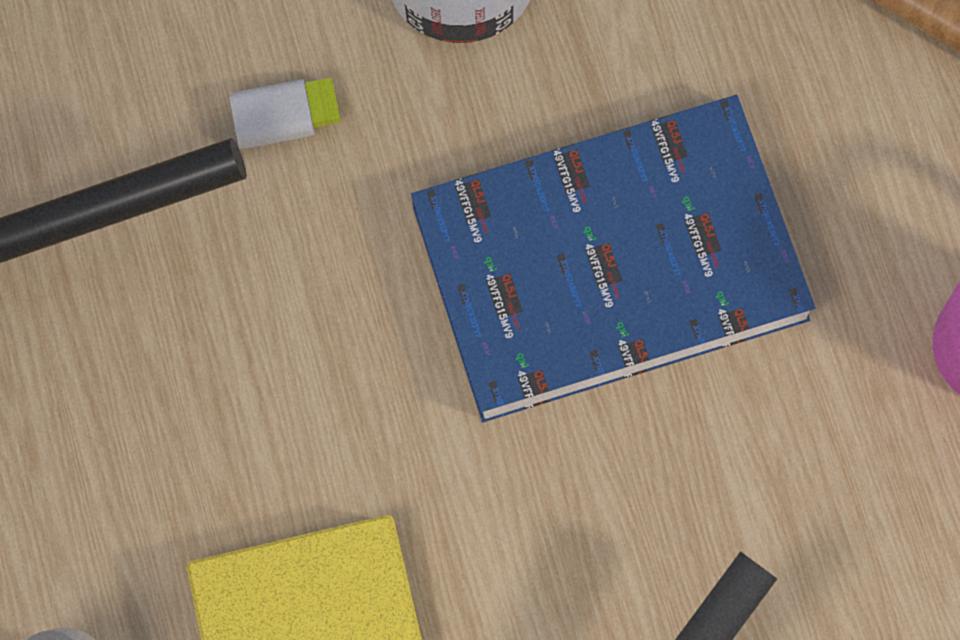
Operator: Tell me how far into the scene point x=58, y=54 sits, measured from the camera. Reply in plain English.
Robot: 1.28 meters, roughly.
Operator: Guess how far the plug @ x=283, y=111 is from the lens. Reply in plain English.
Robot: I'd say 1.26 meters.
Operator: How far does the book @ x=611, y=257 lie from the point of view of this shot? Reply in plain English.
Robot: 1.22 meters.
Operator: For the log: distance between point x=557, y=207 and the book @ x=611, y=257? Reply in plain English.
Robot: Close to 0.04 meters.
